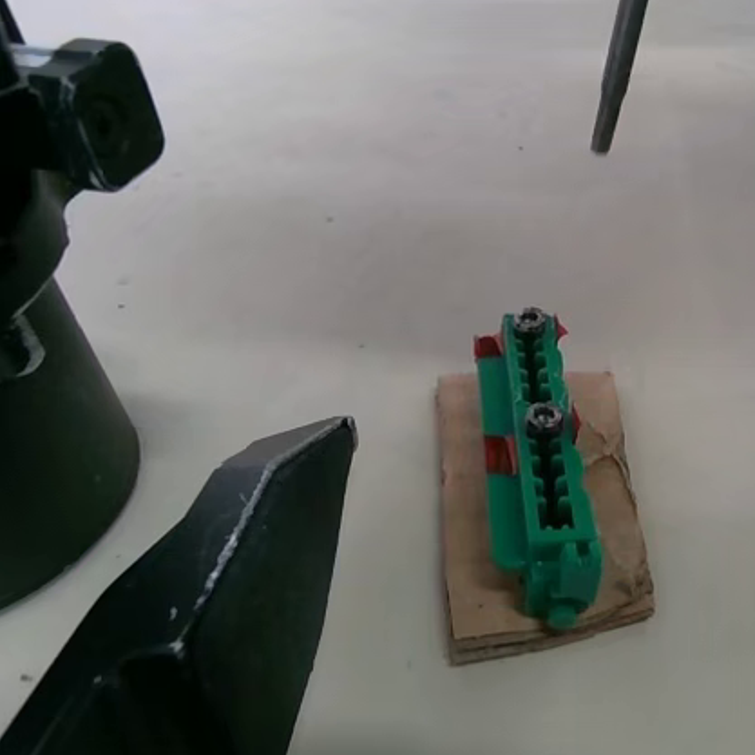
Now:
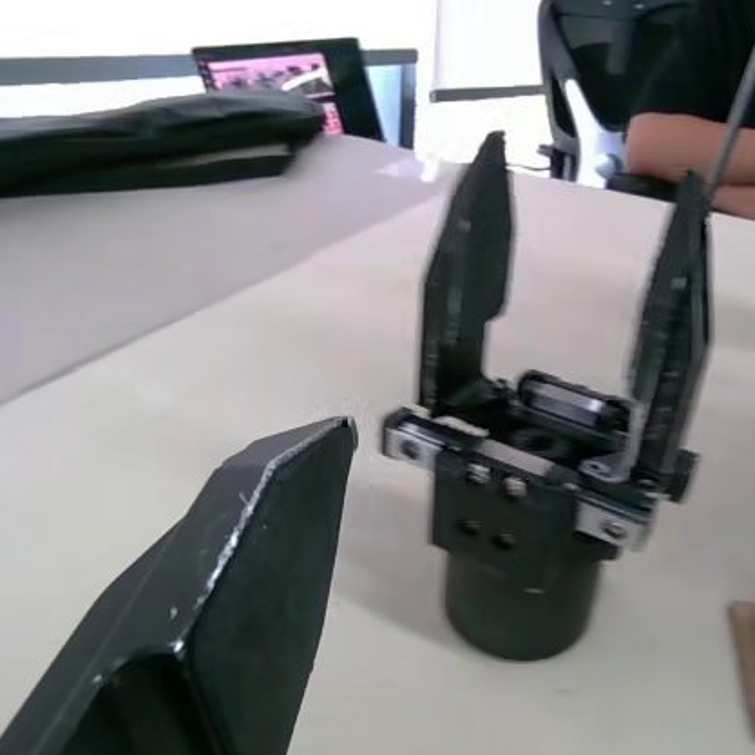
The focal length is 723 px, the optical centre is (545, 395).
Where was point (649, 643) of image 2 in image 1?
hidden
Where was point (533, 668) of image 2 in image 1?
out of view
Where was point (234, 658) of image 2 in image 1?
on the gripper
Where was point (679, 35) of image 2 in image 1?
out of view
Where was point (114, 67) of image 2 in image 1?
out of view
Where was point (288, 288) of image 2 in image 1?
out of view
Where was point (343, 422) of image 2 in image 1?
on the gripper
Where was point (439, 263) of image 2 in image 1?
out of view
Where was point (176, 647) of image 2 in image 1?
on the gripper
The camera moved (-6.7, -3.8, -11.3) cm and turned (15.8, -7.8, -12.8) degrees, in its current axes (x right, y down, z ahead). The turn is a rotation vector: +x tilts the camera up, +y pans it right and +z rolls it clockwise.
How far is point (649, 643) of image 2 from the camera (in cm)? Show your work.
In image 1: hidden, so can't triangulate
Depth by eye ≈ 21.9 cm
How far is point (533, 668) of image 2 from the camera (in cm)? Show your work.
In image 1: out of view, so can't triangulate
Depth by eye ≈ 20.5 cm
